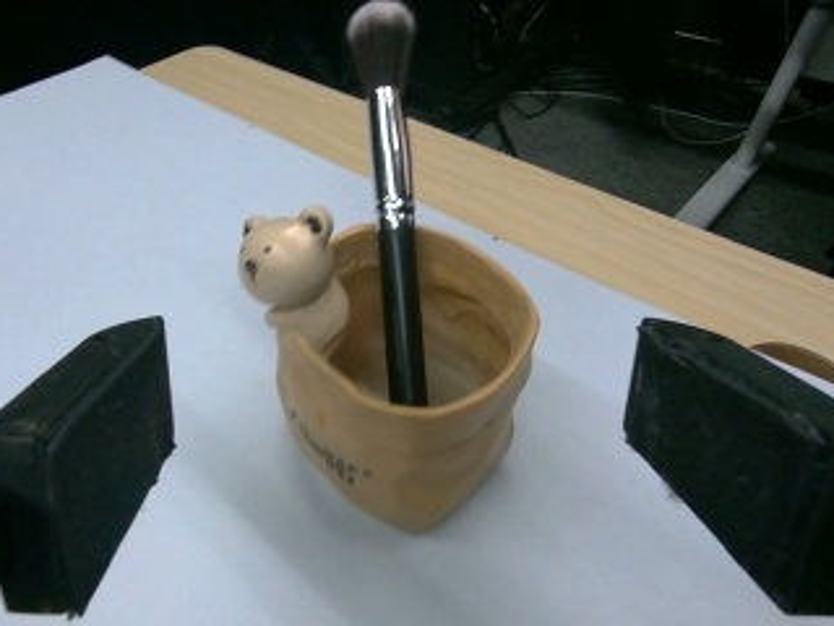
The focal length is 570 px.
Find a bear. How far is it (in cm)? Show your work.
Location: (285, 259)
Edges: (280, 217), (302, 334)
Span in the image = sqrt((302 - 280)^2 + (334 - 217)^2) = 119 px
Real span: about 3.3 cm
Depth = focal length * real span / span in the image = 570 * 3.3 / 119 = 15.8 cm
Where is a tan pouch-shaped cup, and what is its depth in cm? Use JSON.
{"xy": [407, 457], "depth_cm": 15.5}
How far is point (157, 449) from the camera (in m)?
0.088
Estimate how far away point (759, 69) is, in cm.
159.6
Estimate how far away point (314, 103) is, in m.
0.462
